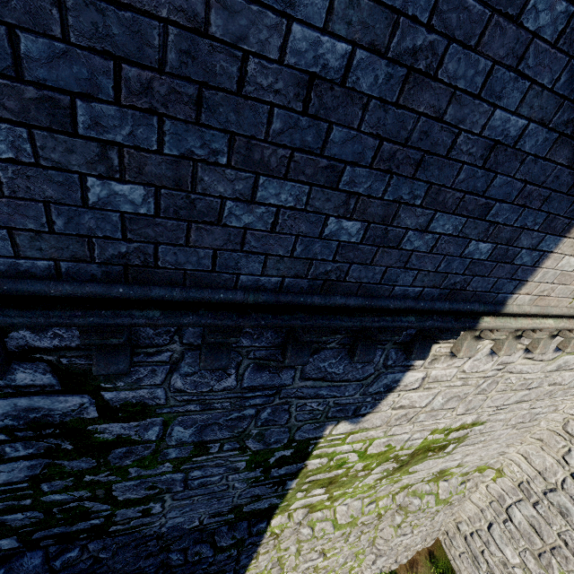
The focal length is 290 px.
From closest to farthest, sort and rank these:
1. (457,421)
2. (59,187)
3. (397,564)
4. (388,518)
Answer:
(59,187), (457,421), (388,518), (397,564)

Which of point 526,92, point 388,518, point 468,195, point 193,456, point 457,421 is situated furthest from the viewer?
point 388,518

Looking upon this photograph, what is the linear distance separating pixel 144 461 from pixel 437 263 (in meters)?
4.83

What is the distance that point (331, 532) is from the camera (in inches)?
338

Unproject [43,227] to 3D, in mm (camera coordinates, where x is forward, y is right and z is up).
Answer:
(1646, -1396, 342)

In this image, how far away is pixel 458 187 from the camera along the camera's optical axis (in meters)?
2.26

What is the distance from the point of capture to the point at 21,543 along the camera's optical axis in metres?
4.79

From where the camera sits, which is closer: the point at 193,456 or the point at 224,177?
the point at 224,177

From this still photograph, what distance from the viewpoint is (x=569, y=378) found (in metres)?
7.34

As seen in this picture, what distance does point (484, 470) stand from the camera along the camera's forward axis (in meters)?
10.9

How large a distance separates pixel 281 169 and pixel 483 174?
164cm

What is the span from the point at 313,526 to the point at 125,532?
530cm

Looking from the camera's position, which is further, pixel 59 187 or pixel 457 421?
pixel 457 421

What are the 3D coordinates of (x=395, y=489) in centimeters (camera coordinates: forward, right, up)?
(927, 352, -653)

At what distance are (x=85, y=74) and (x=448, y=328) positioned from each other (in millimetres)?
4015

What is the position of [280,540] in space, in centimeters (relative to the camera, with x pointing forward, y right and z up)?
(803, -19, -709)

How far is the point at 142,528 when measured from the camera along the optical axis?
227 inches

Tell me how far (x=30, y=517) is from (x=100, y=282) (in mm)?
5075

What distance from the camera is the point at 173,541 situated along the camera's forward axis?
646 cm

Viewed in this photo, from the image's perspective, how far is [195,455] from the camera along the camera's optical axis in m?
4.60

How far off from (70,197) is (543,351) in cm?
727

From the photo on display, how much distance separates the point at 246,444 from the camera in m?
4.84
